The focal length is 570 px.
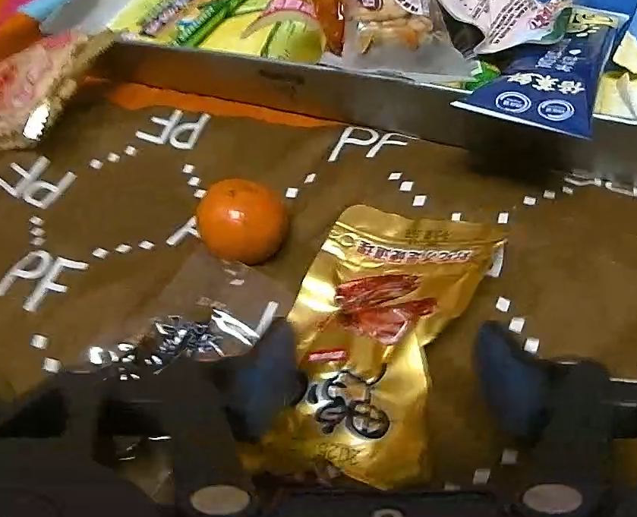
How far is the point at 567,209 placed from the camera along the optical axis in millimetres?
184

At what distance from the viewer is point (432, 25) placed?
20.6 centimetres

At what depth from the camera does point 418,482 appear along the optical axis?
0.13m

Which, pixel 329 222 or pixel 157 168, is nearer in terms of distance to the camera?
pixel 329 222

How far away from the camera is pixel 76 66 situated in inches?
9.69

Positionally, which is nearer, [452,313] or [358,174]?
[452,313]

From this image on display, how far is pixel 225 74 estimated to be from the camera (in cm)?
25.1

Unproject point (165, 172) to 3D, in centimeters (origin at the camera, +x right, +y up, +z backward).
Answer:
(-7.0, 3.7, -24.9)

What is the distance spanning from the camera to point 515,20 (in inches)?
8.90

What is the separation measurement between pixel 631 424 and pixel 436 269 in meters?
0.10

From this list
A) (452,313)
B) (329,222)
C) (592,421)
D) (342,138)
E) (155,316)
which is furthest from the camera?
(342,138)

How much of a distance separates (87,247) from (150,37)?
15.7 cm

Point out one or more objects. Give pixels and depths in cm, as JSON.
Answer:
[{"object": "gold foil snack pouch", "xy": [382, 323], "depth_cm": 15.9}]

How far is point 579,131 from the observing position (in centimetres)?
16.0

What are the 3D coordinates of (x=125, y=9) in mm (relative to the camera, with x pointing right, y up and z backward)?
(-137, 166, -348)

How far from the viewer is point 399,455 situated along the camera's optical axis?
136mm

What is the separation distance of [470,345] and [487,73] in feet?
0.38

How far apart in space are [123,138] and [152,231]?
0.237ft
